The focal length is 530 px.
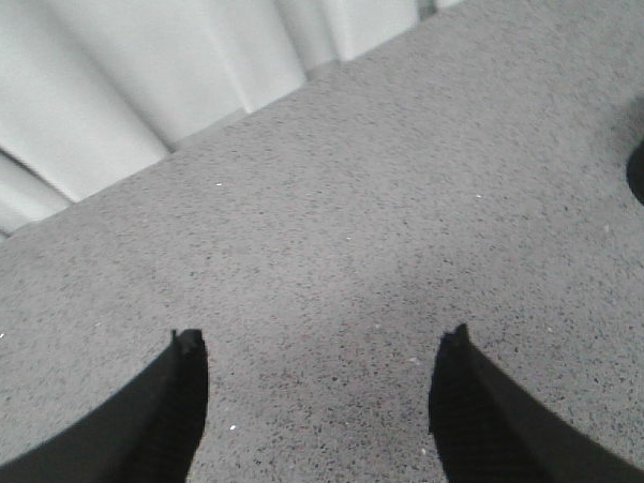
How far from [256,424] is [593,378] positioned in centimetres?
23.9

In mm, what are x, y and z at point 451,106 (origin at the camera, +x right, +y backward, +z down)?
(120, -485, -125)

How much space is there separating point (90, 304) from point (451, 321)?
0.308 meters

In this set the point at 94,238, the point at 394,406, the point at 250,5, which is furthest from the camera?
the point at 94,238

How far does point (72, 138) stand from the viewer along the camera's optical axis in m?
0.452

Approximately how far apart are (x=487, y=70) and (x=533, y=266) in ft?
0.655

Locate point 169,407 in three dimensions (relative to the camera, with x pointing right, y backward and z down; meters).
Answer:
(-0.024, -0.087, 0.027)

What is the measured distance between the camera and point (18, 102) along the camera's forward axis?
402mm

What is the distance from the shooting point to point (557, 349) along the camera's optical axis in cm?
38.1

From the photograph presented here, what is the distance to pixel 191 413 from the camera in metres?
0.099

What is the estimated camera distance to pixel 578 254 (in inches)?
16.00

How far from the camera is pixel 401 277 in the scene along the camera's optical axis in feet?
1.395

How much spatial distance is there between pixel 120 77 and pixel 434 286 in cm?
32.1

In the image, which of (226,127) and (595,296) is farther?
(226,127)

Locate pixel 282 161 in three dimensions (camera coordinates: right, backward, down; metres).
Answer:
(-0.037, -0.495, -0.076)

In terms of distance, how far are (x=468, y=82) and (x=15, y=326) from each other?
0.466m

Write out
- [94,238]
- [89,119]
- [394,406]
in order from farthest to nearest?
[94,238], [89,119], [394,406]

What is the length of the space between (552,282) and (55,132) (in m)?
0.415

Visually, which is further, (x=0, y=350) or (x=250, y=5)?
(x=0, y=350)

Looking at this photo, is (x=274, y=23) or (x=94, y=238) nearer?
(x=274, y=23)

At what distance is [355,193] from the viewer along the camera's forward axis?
0.466 metres

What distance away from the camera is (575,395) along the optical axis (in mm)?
367

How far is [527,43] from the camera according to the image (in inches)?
19.64
